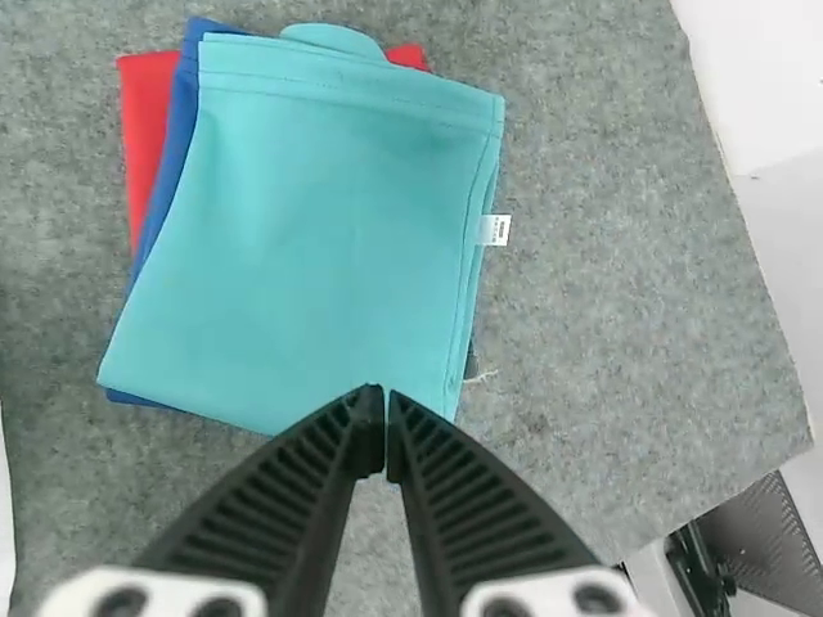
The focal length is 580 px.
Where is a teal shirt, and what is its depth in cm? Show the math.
Pixel: (310, 246)
Edges: (268, 433), (356, 31)
Apparent size = sqrt((356 - 268)^2 + (433 - 31)^2) = 412 px
Physical size ≈ 17.0 cm
Depth = focal length * physical size / apparent size = 580 * 17.0 / 412 = 23.9 cm
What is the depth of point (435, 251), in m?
0.24
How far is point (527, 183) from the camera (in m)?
0.35
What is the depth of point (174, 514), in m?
0.29
